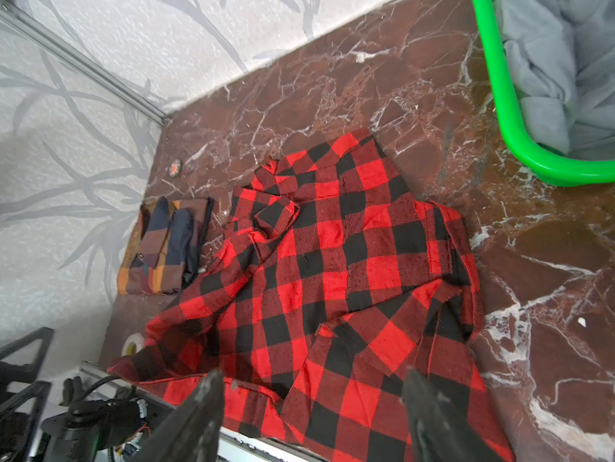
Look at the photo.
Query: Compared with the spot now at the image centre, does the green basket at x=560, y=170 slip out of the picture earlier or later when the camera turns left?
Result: earlier
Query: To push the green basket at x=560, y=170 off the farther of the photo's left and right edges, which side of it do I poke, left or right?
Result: right
